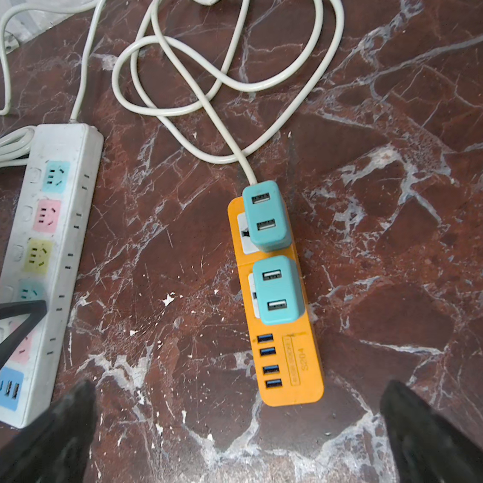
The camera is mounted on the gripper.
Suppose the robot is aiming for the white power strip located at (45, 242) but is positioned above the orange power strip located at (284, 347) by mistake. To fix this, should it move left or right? Left.
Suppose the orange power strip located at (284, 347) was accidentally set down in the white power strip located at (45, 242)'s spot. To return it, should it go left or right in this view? Right.
